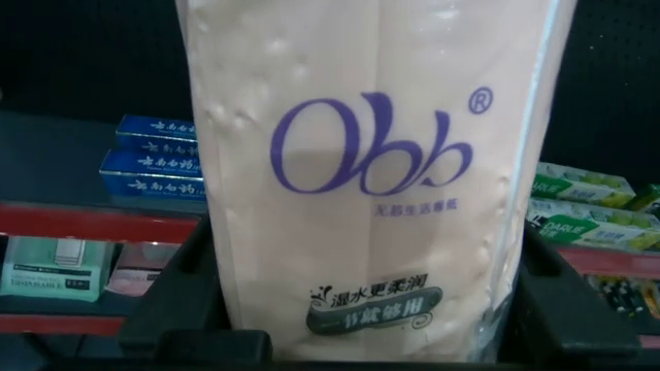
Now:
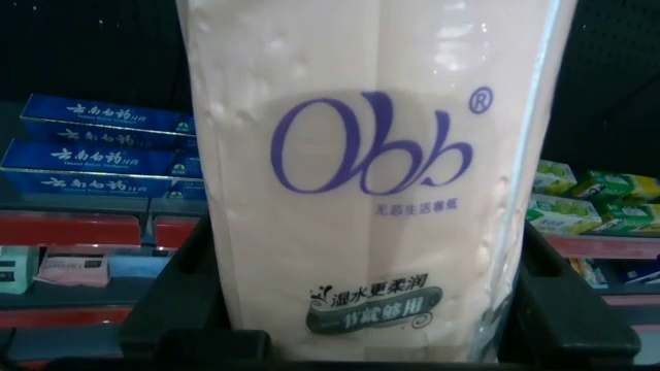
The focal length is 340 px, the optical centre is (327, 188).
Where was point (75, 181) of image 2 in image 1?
[154, 184]
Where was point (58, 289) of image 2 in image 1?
[124, 299]
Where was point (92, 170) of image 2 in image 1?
[168, 174]
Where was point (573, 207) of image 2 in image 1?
[634, 219]
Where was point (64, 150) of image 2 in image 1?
[147, 158]
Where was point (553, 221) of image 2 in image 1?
[611, 233]
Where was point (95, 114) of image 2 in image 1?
[172, 130]
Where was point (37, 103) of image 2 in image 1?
[128, 121]
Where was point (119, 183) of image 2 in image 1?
[188, 187]
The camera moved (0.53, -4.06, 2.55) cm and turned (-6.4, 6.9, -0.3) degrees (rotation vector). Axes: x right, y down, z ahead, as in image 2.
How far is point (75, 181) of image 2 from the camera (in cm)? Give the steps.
Match in image 1: (154, 184)
Lens distortion: small
Without the rotation = (154, 184) rotated by (6.4, -6.9, 0.3) degrees = (97, 143)
Shift in y = 143 − 181 = -38 px
Pixels from centre = 143 − 188 = -45 px
Depth = (focal length × move down − pixels from centre × move ahead) / shift = (340 × (-4.06) − (-45) × 2.55) / (-38) = (-1380.4 − (-114.75)) / (-38) = -1265.65 / (-38) = 33.3 cm
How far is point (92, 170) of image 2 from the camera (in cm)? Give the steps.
Match in image 1: (168, 174)
Lens distortion: small
Without the rotation = (168, 174) rotated by (6.4, -6.9, 0.3) degrees = (113, 132)
Shift in y = 132 − 170 = -38 px
Pixels from centre = 132 − 188 = -56 px
Depth = (focal length × move down − pixels from centre × move ahead) / shift = (340 × (-4.06) − (-56) × 2.55) / (-38) = (-1380.4 − (-142.8)) / (-38) = -1237.6 / (-38) = 32.6 cm
